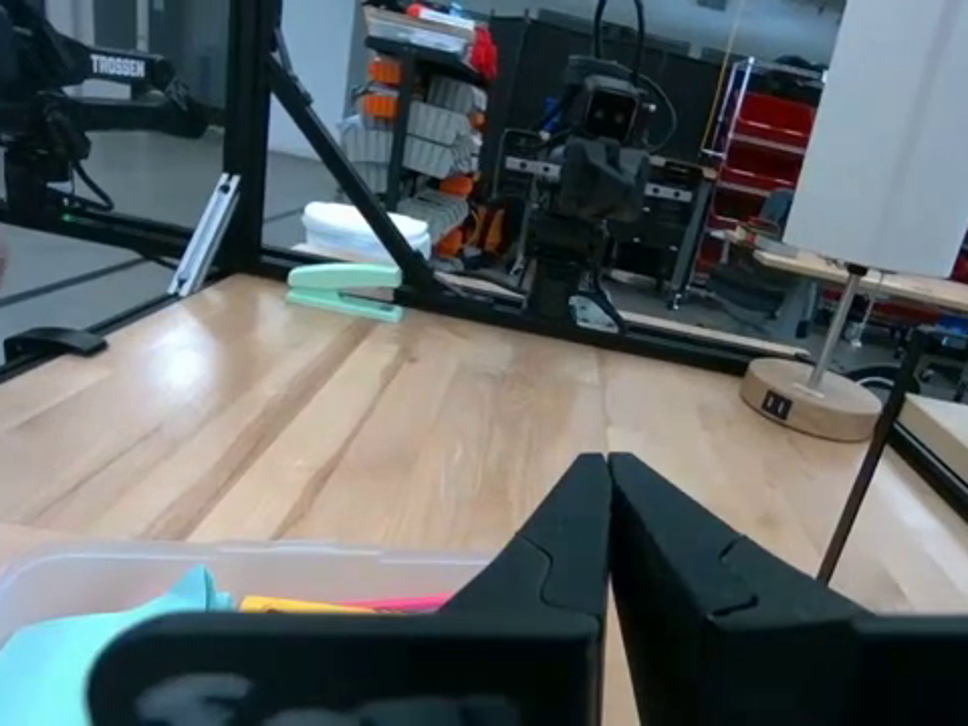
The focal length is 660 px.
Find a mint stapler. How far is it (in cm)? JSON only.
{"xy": [323, 283], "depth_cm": 67.8}
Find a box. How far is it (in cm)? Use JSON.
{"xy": [73, 577], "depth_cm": 26.7}
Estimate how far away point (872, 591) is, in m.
0.41
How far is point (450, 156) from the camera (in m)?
2.80
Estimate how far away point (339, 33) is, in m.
3.35
